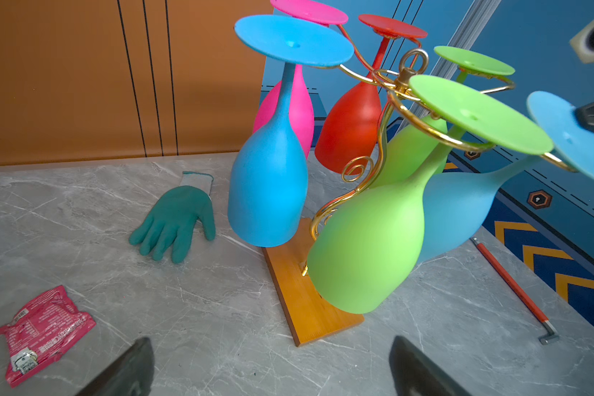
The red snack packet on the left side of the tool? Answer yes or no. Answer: Yes.
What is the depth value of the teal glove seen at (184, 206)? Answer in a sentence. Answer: Measured from the camera, the teal glove is 0.466m away.
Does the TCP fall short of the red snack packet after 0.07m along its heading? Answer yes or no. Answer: Yes.
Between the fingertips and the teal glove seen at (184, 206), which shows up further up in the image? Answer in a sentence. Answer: The teal glove seen at (184, 206) is further up in the image.
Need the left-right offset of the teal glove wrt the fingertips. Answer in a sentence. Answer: Lining my fingers up with the teal glove takes a sideways move of 0.165m to the left.
